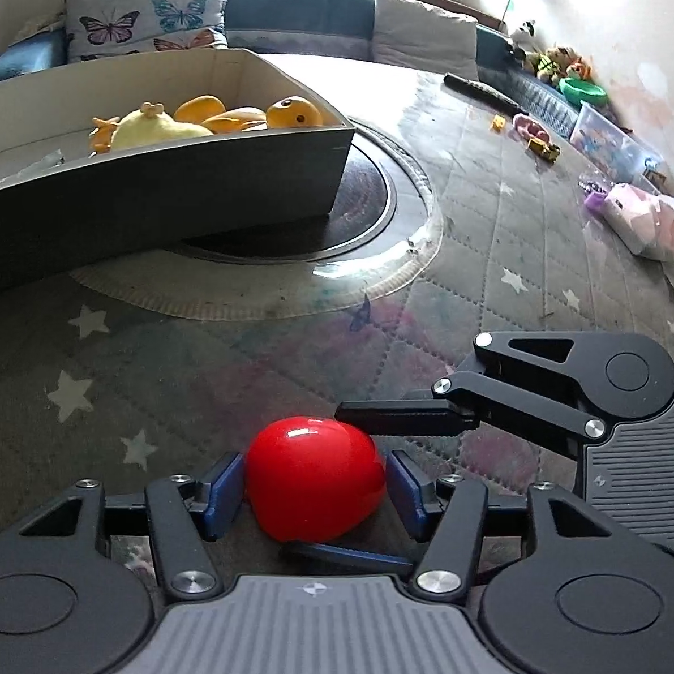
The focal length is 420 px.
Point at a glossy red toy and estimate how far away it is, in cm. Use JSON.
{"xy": [313, 479], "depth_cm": 14.5}
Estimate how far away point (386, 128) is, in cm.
40.1
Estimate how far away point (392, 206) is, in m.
0.313
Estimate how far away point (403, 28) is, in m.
1.516
